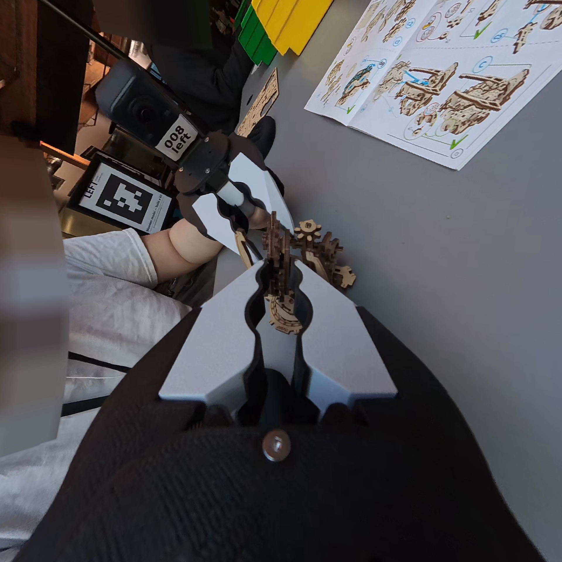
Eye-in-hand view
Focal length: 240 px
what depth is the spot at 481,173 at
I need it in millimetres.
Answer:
Somewhere near 133 millimetres.
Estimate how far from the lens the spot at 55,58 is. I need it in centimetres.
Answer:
About 371.9 centimetres.
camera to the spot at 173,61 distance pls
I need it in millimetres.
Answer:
The depth is 899 millimetres.
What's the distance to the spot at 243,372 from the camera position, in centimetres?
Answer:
The camera is 7.0 centimetres from the spot at 243,372.
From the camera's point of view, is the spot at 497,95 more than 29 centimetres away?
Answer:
No
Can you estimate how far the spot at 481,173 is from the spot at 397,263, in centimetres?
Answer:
Around 6.5 centimetres.
